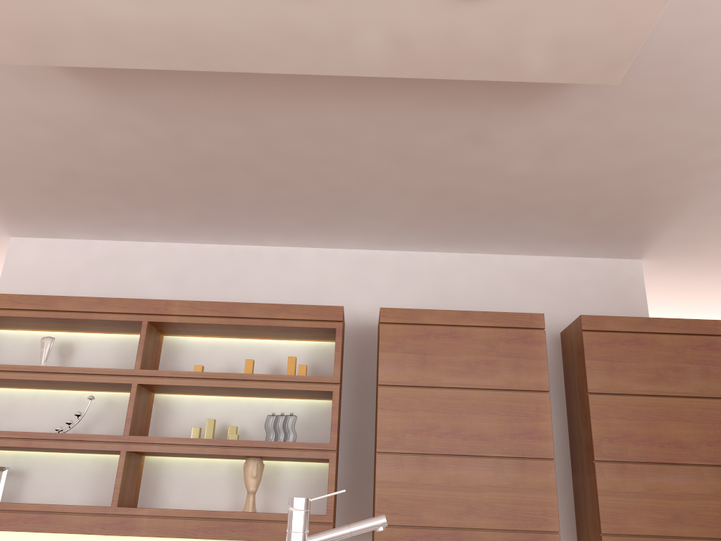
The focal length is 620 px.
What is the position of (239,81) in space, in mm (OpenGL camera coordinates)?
(-474, 738, -2439)

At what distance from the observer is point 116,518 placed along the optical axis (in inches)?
119

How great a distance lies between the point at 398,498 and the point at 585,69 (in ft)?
6.96

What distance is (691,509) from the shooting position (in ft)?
10.0

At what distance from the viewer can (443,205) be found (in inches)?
132

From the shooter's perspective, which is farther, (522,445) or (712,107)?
(522,445)

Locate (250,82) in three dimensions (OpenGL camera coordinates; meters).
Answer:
(-0.43, 0.73, -2.44)

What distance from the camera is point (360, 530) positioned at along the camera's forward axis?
1216mm

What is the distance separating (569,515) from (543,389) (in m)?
0.74

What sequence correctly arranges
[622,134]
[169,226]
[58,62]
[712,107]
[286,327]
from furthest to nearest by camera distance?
1. [169,226]
2. [286,327]
3. [622,134]
4. [712,107]
5. [58,62]

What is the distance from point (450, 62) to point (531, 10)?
1.04 feet

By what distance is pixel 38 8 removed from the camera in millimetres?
1927

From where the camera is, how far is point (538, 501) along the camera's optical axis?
3072 millimetres

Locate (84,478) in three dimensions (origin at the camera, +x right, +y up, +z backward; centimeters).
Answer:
(-150, -113, -338)

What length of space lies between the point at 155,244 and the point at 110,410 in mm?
1054

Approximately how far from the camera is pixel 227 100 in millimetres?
2555

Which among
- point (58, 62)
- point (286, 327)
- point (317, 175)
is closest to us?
point (58, 62)

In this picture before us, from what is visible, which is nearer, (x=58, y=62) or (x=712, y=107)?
(x=58, y=62)

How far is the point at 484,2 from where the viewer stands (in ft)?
6.03

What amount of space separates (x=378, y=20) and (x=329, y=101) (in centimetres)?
65

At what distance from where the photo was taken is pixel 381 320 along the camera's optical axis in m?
3.40

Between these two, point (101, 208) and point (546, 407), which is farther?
point (101, 208)

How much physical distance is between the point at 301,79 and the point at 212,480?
86.0 inches
